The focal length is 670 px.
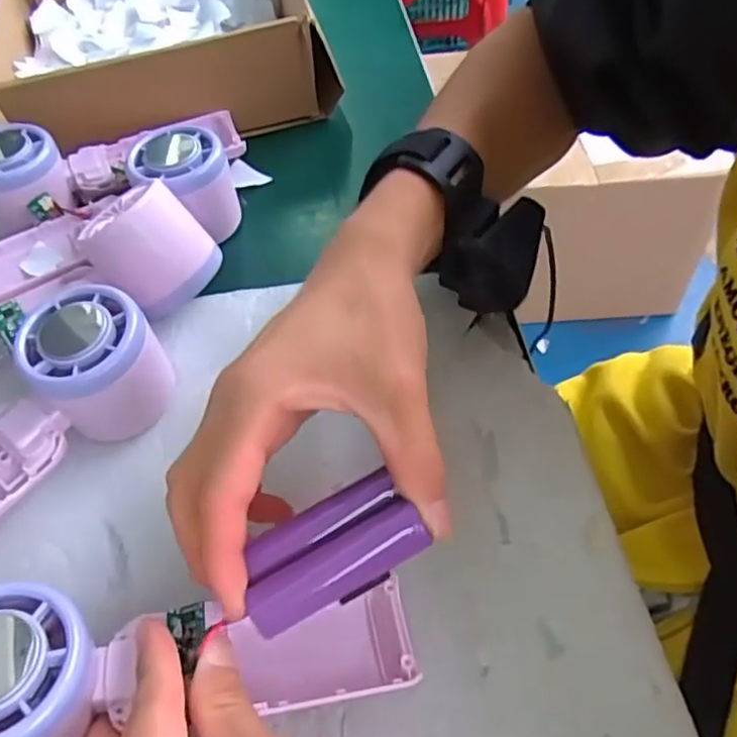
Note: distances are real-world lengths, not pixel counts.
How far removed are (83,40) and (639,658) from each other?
0.530 m

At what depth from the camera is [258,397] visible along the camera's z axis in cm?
22.7

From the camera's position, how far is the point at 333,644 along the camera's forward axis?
25.3cm

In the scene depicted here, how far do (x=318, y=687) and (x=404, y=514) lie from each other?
7.2 cm

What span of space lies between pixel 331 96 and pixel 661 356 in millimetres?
303

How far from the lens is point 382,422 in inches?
9.18

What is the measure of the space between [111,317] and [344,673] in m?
0.175

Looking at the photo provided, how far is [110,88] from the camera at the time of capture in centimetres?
39.9

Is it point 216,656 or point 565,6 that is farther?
point 565,6

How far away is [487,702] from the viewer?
0.248 metres

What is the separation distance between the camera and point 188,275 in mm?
349

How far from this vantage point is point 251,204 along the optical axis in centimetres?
42.7

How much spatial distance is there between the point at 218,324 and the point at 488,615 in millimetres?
192

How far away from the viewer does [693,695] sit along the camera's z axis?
358 mm

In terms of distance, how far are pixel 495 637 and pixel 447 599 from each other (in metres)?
0.022

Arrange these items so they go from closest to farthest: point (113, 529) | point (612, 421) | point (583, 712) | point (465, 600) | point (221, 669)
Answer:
point (221, 669)
point (583, 712)
point (465, 600)
point (113, 529)
point (612, 421)

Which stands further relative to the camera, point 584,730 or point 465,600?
point 465,600

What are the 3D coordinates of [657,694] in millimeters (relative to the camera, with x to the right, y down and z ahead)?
(103, 116, 247)

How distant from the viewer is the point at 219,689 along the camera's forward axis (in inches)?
8.43

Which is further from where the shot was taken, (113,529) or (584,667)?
(113,529)

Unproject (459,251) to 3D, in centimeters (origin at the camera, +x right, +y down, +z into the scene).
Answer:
(4.2, -5.4, 30.9)

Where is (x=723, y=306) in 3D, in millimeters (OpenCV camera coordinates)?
(155, -28, 296)

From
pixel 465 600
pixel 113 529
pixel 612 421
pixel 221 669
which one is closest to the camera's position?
pixel 221 669
